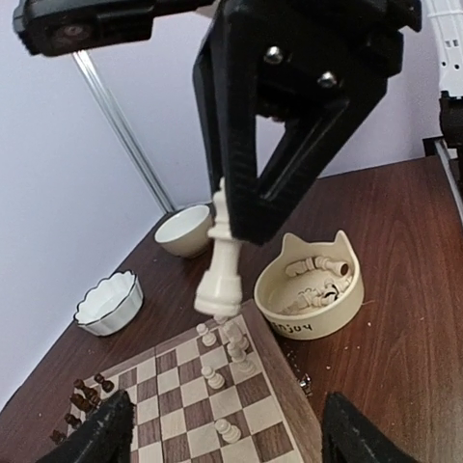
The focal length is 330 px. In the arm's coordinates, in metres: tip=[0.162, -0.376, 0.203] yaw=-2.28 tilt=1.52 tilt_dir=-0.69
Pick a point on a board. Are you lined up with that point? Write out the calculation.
Board: at (264, 402)
Going straight down, the gripper lands: below the image
Offset right in the image ≈ -0.037 m
Offset up in the image ≈ 0.112 m
Image right, in the arm's axes = (cos(yaw), sin(yaw)) = (cos(-2.28), sin(-2.28)) = (-0.651, -0.759)
Image up, in the arm's axes = (-sin(yaw), cos(yaw)) = (0.759, -0.651)
Move = offset right * image right + offset up * image up = -0.037 * (-0.651, -0.759) + 0.112 * (0.759, -0.651) = (0.109, -0.045) m
New position = tip + move = (0.162, -0.376) + (0.109, -0.045) = (0.271, -0.421) m
Distance to move = sqrt(0.109^2 + (-0.045)^2) = 0.118 m
Lined up (within 0.02 m)? 0.118 >= 0.02, so no
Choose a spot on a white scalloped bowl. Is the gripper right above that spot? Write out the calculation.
White scalloped bowl: at (107, 315)
Going straight down, the gripper lands: below the image
Offset right in the image ≈ -0.276 m
Offset up in the image ≈ 0.318 m
Image right, in the arm's axes = (cos(yaw), sin(yaw)) = (cos(-2.28), sin(-2.28)) = (-0.651, -0.759)
Image up, in the arm's axes = (-sin(yaw), cos(yaw)) = (0.759, -0.651)
Move = offset right * image right + offset up * image up = -0.276 * (-0.651, -0.759) + 0.318 * (0.759, -0.651) = (0.421, 0.002) m
New position = tip + move = (0.162, -0.376) + (0.421, 0.002) = (0.583, -0.374) m
Distance to move = sqrt(0.421^2 + 0.002^2) = 0.421 m
Lined up (within 0.02 m)? 0.421 >= 0.02, so no
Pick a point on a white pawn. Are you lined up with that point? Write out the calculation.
White pawn: at (208, 338)
Going straight down, the gripper lands: below the image
Offset right in the image ≈ -0.094 m
Offset up in the image ≈ 0.212 m
Image right, in the arm's axes = (cos(yaw), sin(yaw)) = (cos(-2.28), sin(-2.28)) = (-0.651, -0.759)
Image up, in the arm's axes = (-sin(yaw), cos(yaw)) = (0.759, -0.651)
Move = offset right * image right + offset up * image up = -0.094 * (-0.651, -0.759) + 0.212 * (0.759, -0.651) = (0.222, -0.067) m
New position = tip + move = (0.162, -0.376) + (0.222, -0.067) = (0.384, -0.443) m
Distance to move = sqrt(0.222^2 + (-0.067)^2) = 0.232 m
Lined up (within 0.02 m)? 0.232 >= 0.02, so no
